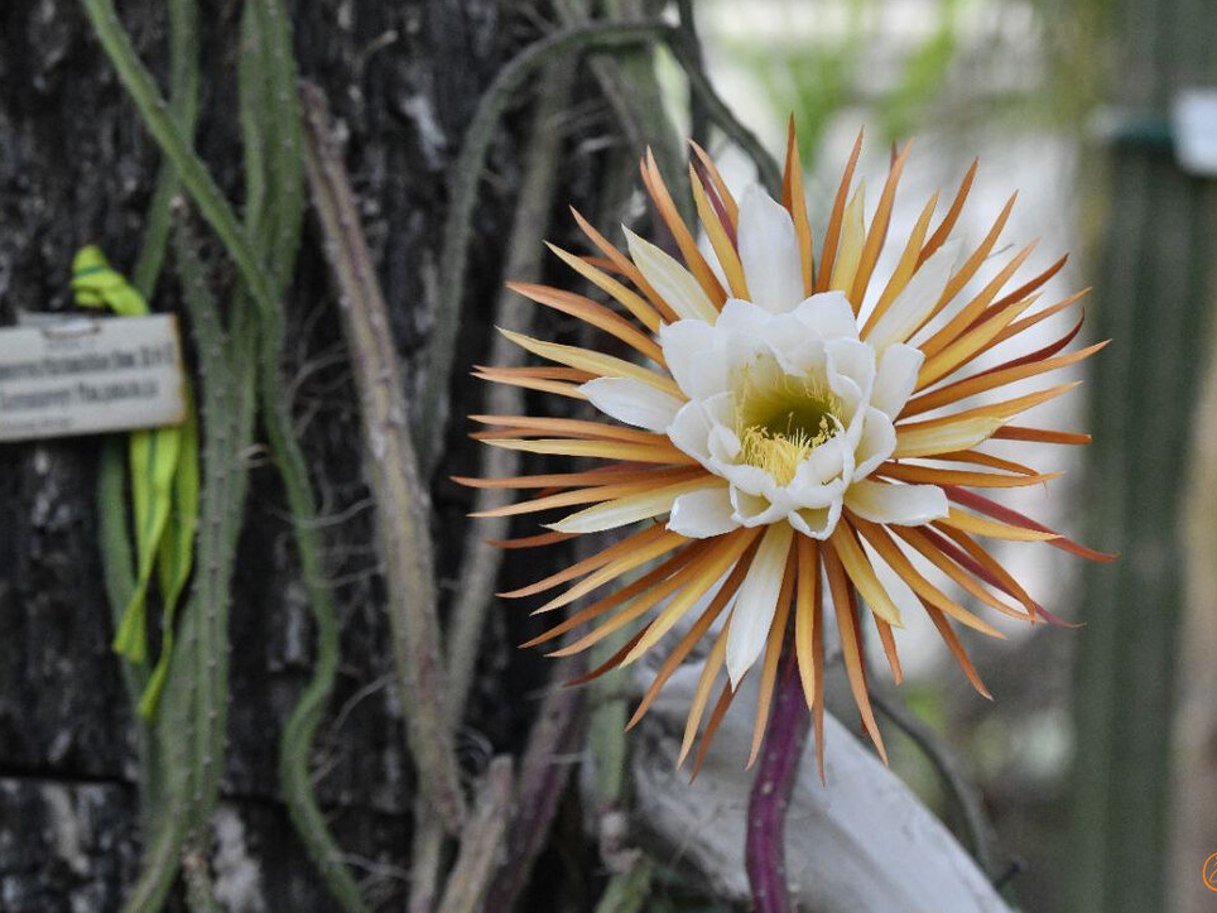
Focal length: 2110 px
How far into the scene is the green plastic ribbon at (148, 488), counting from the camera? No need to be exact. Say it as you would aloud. One hundred one centimetres
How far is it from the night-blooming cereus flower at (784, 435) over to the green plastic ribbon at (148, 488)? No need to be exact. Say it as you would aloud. Thirty-nine centimetres
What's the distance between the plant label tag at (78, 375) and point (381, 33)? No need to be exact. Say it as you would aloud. Twenty-two centimetres
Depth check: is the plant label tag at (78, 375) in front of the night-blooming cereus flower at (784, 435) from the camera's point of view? Nope
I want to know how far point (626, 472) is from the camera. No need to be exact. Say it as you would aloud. Seventy-seven centimetres
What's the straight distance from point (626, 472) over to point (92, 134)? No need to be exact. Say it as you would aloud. Forty centimetres
